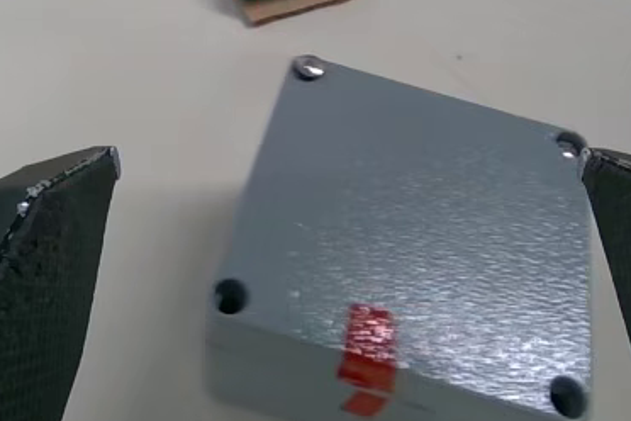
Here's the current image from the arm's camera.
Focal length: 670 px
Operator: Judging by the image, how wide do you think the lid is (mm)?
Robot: 75
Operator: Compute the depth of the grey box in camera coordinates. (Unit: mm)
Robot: 125
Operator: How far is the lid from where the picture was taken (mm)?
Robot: 143
